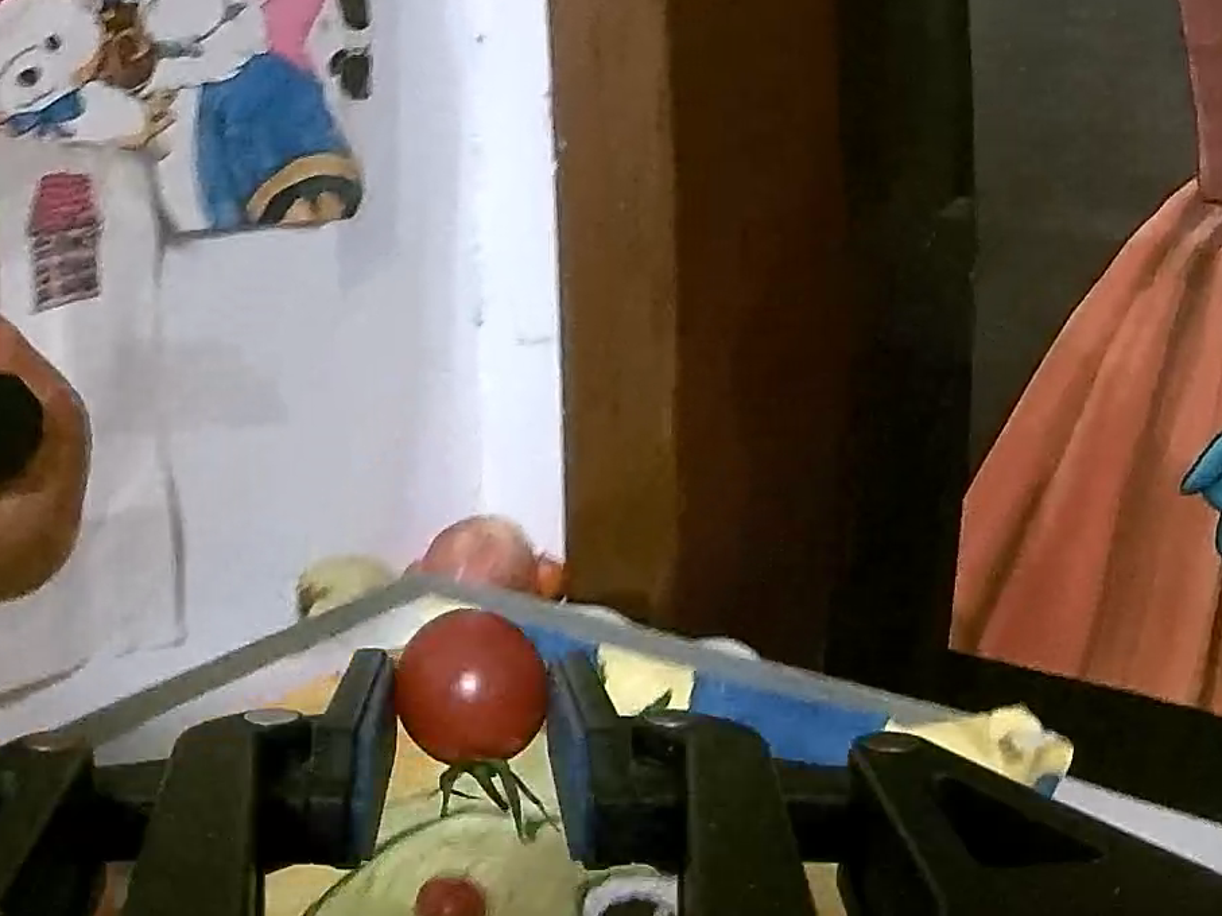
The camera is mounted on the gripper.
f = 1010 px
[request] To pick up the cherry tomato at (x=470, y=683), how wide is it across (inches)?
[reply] Looks like 0.7 in.
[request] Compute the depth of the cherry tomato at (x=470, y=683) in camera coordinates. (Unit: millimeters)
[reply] Looks like 114 mm.
